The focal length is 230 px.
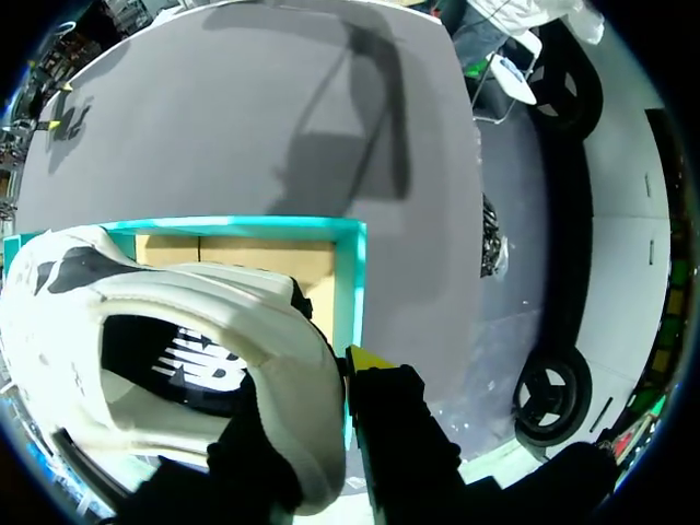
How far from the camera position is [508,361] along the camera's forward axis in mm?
1459

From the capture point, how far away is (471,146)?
369mm

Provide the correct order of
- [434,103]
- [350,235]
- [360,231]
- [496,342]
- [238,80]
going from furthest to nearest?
[496,342]
[434,103]
[238,80]
[350,235]
[360,231]

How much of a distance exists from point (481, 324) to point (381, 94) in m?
1.523

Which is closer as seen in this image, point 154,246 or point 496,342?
point 154,246

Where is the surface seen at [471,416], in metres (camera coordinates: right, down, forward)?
(1.149, 1.369, 1.472)

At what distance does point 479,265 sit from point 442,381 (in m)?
0.254

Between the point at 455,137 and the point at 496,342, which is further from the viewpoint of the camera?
the point at 496,342

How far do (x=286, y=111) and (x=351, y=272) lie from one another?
285mm

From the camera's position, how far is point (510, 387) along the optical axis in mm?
1529

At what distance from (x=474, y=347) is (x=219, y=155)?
170.9cm

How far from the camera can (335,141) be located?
329 mm

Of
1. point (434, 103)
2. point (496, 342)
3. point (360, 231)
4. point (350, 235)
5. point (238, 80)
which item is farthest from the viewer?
point (496, 342)

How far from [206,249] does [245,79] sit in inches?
12.15

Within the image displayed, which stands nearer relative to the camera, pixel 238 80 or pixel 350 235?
pixel 350 235

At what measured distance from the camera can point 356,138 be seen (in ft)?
1.094

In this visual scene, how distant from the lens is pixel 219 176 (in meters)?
0.306

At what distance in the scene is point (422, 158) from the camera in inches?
13.94

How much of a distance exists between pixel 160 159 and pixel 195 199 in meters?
0.120

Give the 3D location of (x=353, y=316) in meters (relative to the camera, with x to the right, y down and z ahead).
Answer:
(0.011, 0.054, 0.224)

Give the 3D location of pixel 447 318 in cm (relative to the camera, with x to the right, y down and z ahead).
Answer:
(19.9, 10.7, 39.5)

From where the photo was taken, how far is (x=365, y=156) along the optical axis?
0.339 m

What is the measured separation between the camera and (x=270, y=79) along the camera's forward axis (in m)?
0.297
